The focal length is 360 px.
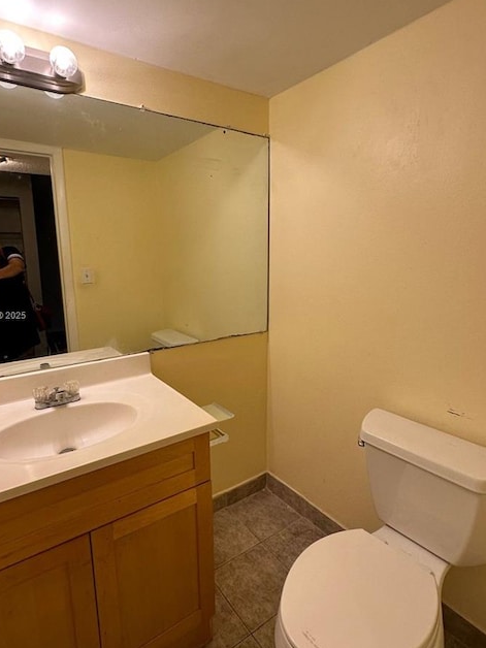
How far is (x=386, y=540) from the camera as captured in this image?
1222 mm

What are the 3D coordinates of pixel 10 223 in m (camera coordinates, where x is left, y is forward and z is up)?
(0.81, 1.21, 0.35)

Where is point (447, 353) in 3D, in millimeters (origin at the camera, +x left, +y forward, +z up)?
(-668, 1249, -95)

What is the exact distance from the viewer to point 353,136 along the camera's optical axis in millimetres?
1413

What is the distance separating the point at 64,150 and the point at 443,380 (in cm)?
157

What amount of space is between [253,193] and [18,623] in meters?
1.79

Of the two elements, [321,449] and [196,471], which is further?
[321,449]

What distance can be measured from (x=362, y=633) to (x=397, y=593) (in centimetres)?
16

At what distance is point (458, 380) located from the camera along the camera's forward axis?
1.23m

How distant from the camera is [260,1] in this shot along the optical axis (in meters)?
1.08

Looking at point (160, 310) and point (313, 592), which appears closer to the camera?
point (313, 592)

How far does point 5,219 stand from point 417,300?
145 cm

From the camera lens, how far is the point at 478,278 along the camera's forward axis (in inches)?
45.3

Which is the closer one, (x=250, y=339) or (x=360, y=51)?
(x=360, y=51)

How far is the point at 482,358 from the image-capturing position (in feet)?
3.85

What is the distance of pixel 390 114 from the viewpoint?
50.8 inches

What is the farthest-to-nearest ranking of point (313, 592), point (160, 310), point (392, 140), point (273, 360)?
point (273, 360), point (160, 310), point (392, 140), point (313, 592)

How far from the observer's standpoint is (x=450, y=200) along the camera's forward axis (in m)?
1.18

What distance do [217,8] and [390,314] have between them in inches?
45.8

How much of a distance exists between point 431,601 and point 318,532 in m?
0.87

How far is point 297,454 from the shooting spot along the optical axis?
6.22ft

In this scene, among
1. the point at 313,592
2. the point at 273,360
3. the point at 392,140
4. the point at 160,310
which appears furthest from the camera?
the point at 273,360

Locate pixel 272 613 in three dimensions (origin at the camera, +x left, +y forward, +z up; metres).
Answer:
(-0.11, 1.42, -1.09)
